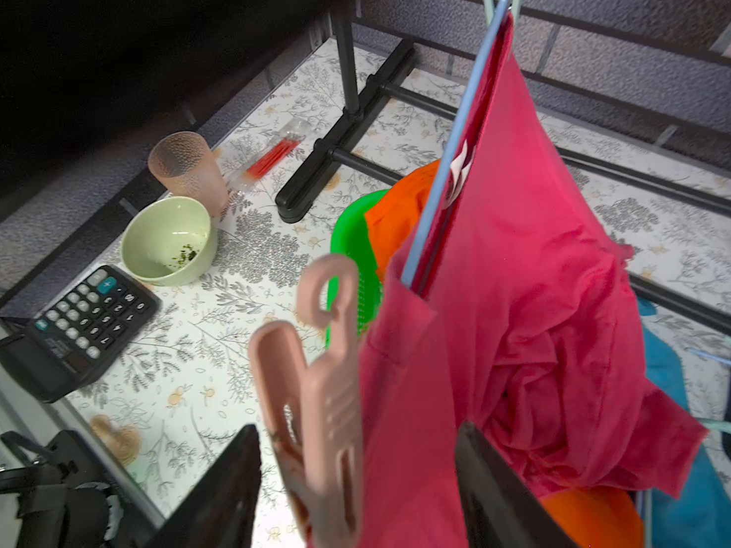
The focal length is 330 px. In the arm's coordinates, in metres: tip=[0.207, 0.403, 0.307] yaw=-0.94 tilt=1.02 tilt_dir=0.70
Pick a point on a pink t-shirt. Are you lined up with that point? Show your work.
Pink t-shirt: pixel (516, 261)
Spot straight below the gripper: (382, 464)
Offset right in the picture: about 0.133 m
Offset up in the picture: about 0.154 m
Picture right, in the arm's axes = (cos(yaw), sin(yaw)) = (cos(-0.94), sin(-0.94)) = (0.590, -0.808)
Picture up, in the arm's axes = (-sin(yaw), cos(yaw)) = (0.808, 0.590)
Move = offset right * picture right + offset up * picture up = 0.133 * (0.590, -0.808) + 0.154 * (0.808, 0.590) = (0.203, -0.017) m
Target = tip + move = (0.207, 0.403) + (0.203, -0.017) = (0.410, 0.386) m
Distance to move = sqrt(0.203^2 + (-0.017)^2) = 0.204 m
Lined up (within 0.02 m)? 0.204 >= 0.02, so no
